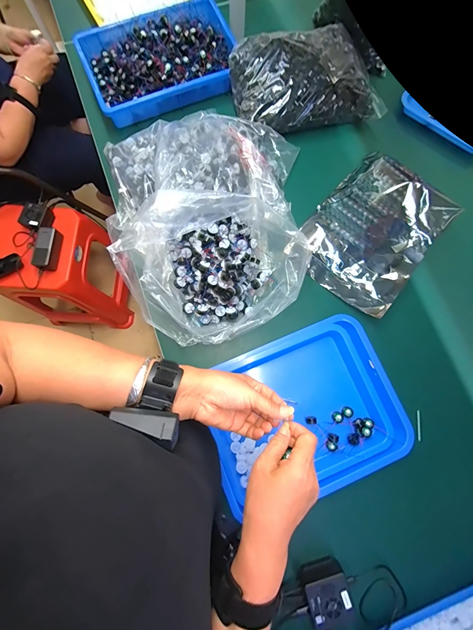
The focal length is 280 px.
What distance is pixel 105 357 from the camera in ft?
0.955

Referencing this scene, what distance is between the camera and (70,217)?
0.960 m

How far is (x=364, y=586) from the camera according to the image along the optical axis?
0.523m

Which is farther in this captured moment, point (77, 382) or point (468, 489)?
point (468, 489)

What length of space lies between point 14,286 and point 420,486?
4.331ft

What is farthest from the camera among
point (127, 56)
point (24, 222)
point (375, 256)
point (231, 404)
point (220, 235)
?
point (24, 222)

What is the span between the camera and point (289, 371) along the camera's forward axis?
0.597 meters

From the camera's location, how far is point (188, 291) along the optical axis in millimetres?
585

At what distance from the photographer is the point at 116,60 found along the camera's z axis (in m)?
0.707

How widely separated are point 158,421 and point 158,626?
13.9 cm

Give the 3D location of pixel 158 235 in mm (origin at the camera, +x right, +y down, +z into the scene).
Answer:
(-138, -141, 490)

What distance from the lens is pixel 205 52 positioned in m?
0.684

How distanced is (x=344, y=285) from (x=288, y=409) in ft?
1.247

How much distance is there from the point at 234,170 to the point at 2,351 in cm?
49.9

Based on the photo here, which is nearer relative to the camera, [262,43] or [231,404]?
[231,404]

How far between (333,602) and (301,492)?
1.238ft

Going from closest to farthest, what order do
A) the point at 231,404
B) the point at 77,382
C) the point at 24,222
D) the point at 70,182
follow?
the point at 77,382
the point at 231,404
the point at 24,222
the point at 70,182

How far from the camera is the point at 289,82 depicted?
0.616 meters

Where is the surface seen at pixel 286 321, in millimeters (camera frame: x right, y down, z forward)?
(114, 16, 627)

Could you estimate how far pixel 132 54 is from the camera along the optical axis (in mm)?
697

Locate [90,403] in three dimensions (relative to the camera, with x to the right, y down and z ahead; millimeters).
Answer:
(-148, 90, 279)

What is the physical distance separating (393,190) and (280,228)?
28.5 cm

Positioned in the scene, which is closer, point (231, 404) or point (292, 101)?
point (231, 404)
